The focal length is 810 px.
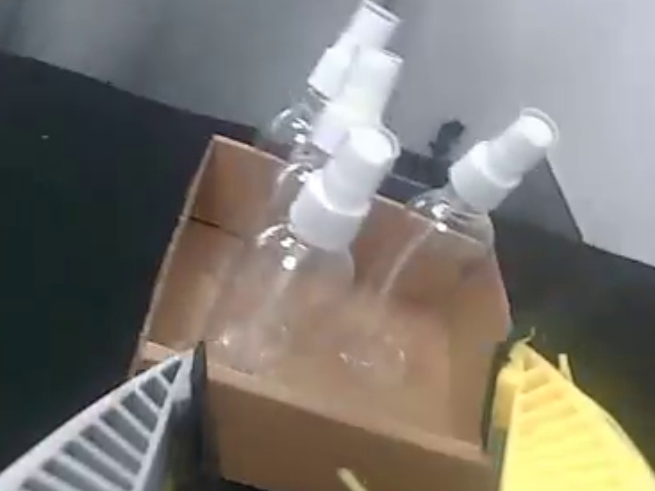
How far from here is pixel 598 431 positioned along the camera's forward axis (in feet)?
0.371

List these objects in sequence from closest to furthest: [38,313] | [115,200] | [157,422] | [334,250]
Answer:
[157,422] < [334,250] < [38,313] < [115,200]

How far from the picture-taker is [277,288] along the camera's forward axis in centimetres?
30.2

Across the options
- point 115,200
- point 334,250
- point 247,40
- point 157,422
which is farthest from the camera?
point 247,40

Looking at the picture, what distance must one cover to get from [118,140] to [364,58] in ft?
0.699

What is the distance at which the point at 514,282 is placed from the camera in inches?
20.31

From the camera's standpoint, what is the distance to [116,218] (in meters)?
0.420

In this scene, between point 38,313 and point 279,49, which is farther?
point 279,49

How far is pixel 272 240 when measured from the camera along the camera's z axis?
0.996 ft

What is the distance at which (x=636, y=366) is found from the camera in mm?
498

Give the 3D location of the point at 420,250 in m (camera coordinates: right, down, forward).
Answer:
(0.043, 0.002, 0.376)

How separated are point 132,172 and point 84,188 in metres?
0.036

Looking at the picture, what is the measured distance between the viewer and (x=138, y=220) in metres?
0.425

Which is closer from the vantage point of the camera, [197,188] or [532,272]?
[197,188]

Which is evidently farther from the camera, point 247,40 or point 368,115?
point 247,40

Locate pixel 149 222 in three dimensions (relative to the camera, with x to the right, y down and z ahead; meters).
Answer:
(-0.095, -0.012, 0.428)

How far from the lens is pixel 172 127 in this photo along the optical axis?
50.8 centimetres

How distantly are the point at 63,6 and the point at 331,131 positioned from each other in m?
0.443

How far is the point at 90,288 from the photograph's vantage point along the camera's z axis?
1.230 ft

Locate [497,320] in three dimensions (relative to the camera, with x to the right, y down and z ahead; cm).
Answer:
(8.2, 3.6, 40.1)

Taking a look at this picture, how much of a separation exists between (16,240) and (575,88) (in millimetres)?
1335

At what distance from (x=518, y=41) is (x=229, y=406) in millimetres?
1576

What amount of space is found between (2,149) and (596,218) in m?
1.163
